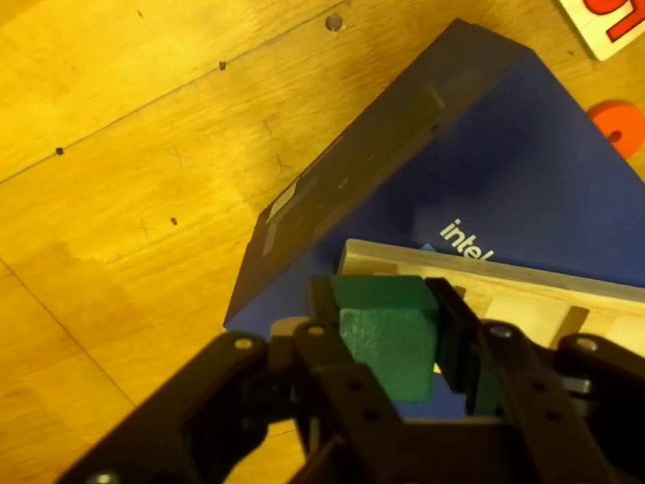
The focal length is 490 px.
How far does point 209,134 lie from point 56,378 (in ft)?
0.923

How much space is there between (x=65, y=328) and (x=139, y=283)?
0.088 meters

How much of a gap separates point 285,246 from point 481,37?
12.7cm

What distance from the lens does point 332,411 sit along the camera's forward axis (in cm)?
9.0

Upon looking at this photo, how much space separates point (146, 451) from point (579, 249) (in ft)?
0.604

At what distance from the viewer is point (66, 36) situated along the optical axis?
285mm

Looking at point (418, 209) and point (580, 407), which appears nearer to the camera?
point (580, 407)

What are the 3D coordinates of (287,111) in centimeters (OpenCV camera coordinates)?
(-2.2, -8.1, 30.5)

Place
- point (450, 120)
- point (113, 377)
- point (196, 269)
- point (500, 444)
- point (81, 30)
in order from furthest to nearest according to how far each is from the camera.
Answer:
point (113, 377), point (196, 269), point (81, 30), point (450, 120), point (500, 444)

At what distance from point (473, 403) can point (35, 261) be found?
35.5 cm

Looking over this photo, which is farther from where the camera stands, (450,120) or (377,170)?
(377,170)

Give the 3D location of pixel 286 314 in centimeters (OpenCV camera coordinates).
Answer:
(-1.7, 3.4, 22.7)

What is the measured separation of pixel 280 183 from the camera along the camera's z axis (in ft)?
1.083

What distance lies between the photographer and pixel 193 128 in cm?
31.2

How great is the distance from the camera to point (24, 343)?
0.411 m

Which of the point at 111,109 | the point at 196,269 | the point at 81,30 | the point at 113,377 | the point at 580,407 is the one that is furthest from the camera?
the point at 113,377

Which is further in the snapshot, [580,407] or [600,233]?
[600,233]

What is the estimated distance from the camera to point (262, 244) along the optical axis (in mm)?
276

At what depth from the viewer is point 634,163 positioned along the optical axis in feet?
1.035

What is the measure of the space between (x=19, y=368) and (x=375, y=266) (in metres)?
0.384

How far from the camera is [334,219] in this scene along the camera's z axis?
0.687 feet

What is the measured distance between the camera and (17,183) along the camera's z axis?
13.18 inches

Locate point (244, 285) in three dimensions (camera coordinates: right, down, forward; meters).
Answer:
(-0.040, 0.022, 0.250)
